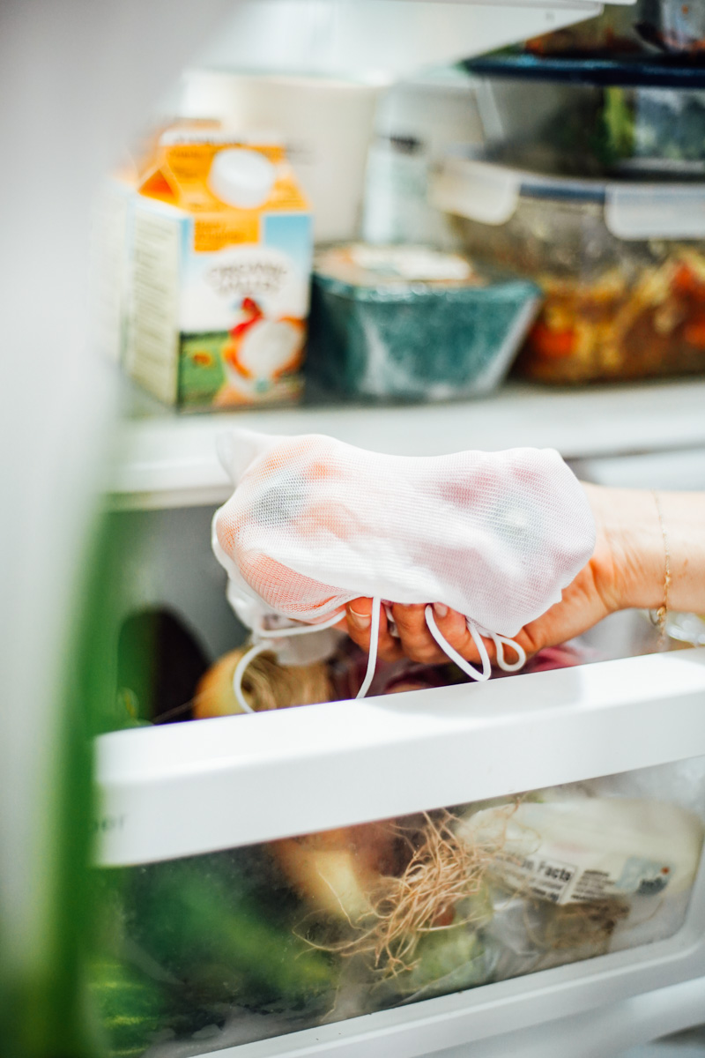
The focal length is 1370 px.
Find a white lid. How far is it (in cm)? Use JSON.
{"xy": [241, 178], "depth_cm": 75.9}
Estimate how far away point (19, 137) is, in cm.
37.0
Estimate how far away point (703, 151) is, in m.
0.858
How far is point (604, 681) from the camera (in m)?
0.575
